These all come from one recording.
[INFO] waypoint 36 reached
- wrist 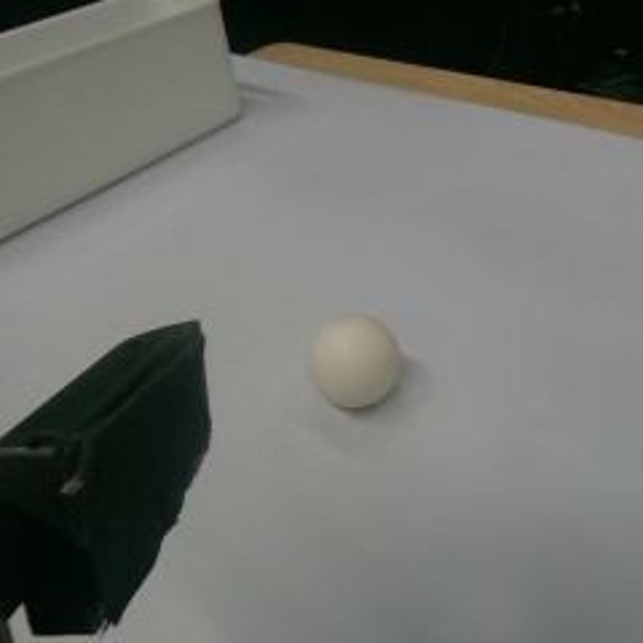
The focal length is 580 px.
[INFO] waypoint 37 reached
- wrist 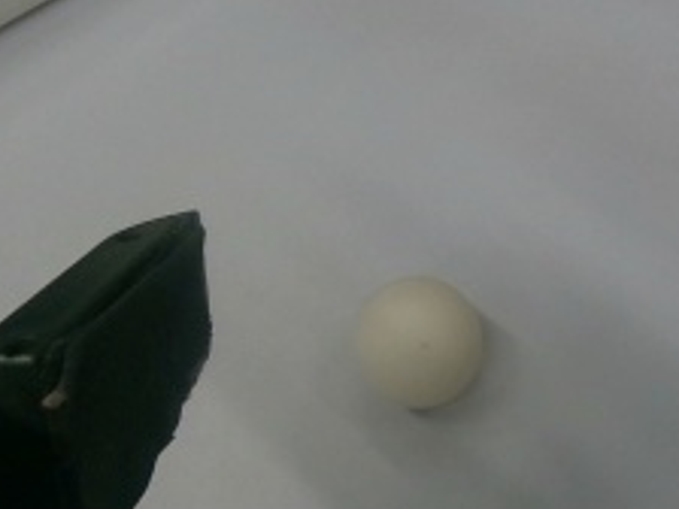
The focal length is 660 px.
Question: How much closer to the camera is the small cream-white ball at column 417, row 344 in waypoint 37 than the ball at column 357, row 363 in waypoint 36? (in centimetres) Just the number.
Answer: 4.5

